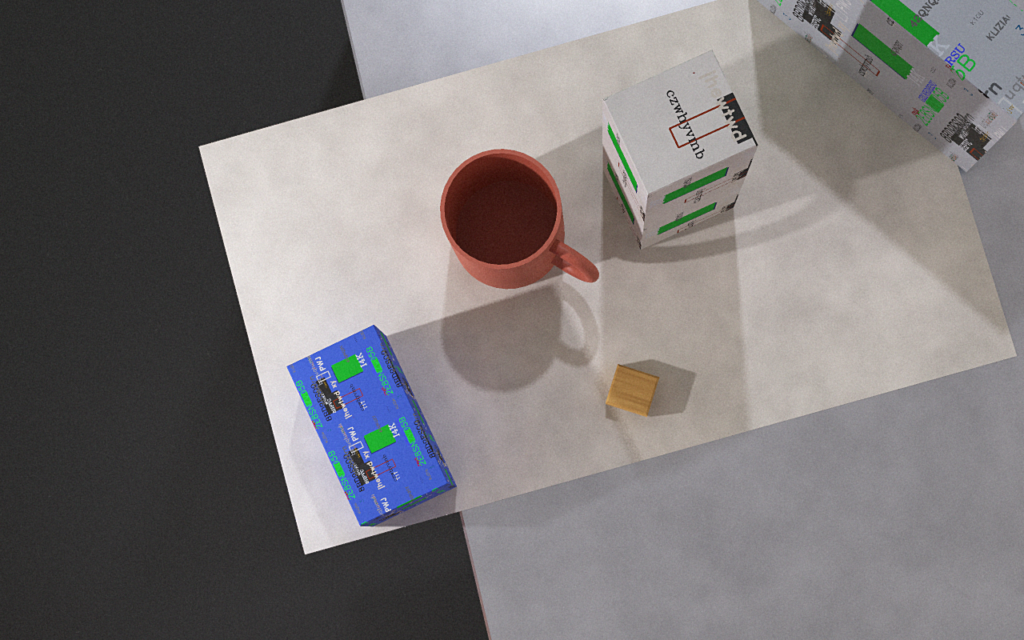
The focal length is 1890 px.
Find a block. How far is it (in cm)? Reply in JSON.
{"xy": [632, 390], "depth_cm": 136.4}
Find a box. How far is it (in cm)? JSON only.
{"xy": [371, 426], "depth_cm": 130.8}
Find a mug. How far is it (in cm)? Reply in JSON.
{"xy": [508, 221], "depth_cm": 139.3}
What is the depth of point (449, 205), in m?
1.324
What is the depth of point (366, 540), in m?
2.310
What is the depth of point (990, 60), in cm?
122.0
